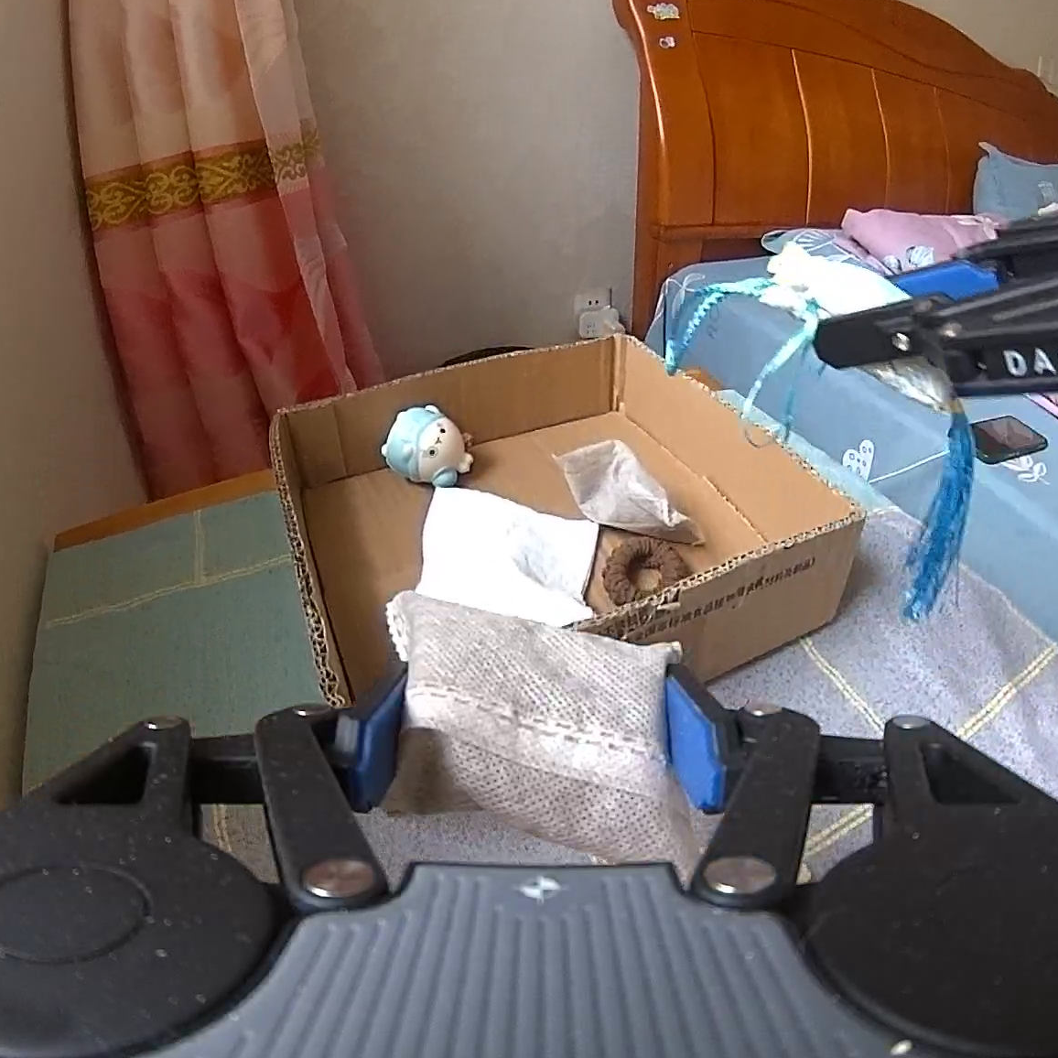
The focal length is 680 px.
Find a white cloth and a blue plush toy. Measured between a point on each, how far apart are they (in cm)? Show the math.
White cloth: pixel (489, 551), depth ≈ 33.3 cm
Blue plush toy: pixel (422, 448), depth ≈ 40.5 cm
Gap in the image plane ≈ 7.3 cm
Depth gap = 40.5 - 33.3 = 7.2 cm
Distance = √(gap in the image plane² + depth gap²) = √(7.3² + 7.2²) = 10.3 cm
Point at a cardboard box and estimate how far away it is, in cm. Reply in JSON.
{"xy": [773, 564], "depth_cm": 27.7}
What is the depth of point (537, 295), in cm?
132.3
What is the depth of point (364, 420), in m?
0.424
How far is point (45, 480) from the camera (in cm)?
42.5
